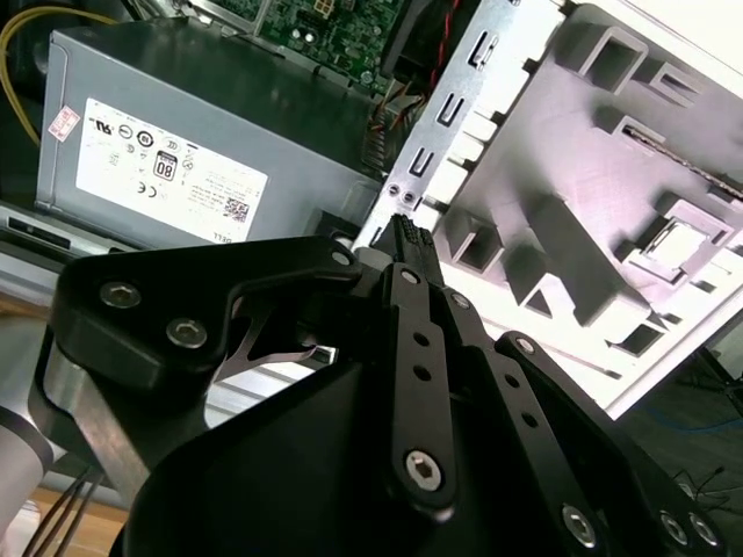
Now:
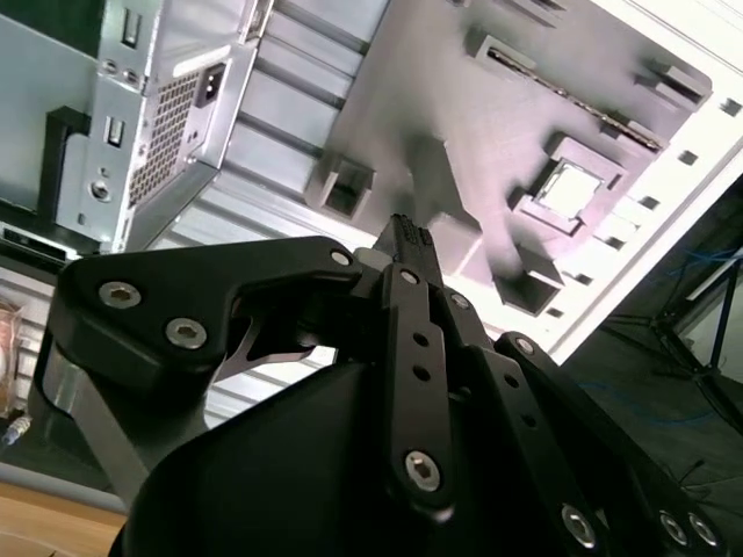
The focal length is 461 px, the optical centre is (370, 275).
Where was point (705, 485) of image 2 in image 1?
[724, 491]
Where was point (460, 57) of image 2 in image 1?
[588, 129]
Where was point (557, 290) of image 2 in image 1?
[661, 334]
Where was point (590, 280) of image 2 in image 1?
[679, 320]
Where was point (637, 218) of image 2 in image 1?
[731, 266]
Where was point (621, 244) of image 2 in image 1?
[713, 288]
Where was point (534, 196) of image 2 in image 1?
[643, 249]
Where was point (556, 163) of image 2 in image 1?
[667, 221]
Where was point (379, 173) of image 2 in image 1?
[500, 228]
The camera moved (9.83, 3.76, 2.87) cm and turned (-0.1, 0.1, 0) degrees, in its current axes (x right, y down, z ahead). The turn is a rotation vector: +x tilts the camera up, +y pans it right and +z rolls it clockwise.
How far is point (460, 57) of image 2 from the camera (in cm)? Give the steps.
In image 1: (588, 129)
Lens distortion: small
With the camera's turn undone = (588, 129) rotated by (0.1, -0.1, 0) degrees = (587, 128)
Disparity in x = 587 - 460 = 127 px
Pixels from centre = 587 - 370 = 217 px
Depth = (focal length * move right - pixels from centre * move ahead) / disparity = (461 * 9.83 - 217 * 2.87) / 127 = (4531.63 - 622.79) / 127 = 3908.84 / 127 = 30.8 cm
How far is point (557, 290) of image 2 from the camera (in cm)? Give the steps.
In image 1: (661, 334)
Lens distortion: small
With the camera's turn undone = (661, 334) rotated by (0.1, -0.1, 0) degrees = (660, 333)
Disparity in x = 660 - 557 = 103 px
Pixels from centre = 660 - 370 = 290 px
Depth = (focal length * move right - pixels from centre * move ahead) / disparity = (461 * 9.83 - 290 * 2.87) / 103 = (4531.63 - 832.3) / 103 = 3699.33 / 103 = 35.9 cm
